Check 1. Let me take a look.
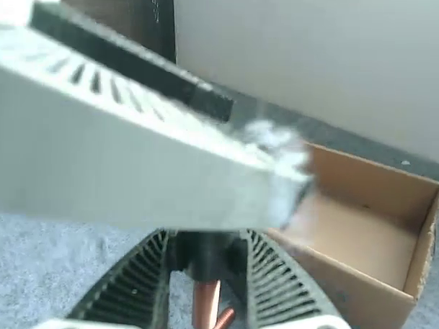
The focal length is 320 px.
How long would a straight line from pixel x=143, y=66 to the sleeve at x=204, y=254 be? approximately 6.3 centimetres
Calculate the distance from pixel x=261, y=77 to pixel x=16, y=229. approximately 43.7 centimetres
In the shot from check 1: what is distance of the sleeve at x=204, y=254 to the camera approximately 10.8 centimetres
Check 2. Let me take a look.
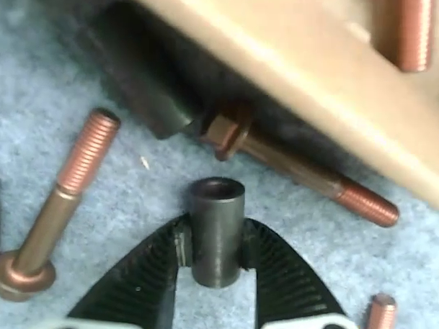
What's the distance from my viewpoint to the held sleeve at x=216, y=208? approximately 9.4 centimetres
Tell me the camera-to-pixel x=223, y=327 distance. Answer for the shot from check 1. approximately 22.3 centimetres
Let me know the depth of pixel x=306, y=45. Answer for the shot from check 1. approximately 49.5 centimetres
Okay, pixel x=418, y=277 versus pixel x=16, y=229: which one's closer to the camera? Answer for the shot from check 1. pixel x=418, y=277
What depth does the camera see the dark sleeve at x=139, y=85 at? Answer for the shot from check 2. approximately 8.0 centimetres
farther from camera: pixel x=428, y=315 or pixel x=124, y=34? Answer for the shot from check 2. pixel x=428, y=315
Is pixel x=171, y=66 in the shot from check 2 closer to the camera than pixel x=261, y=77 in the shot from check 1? yes
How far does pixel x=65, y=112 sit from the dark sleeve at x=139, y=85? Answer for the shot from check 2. approximately 3.2 centimetres
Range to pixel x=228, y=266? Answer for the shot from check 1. approximately 11.3 centimetres
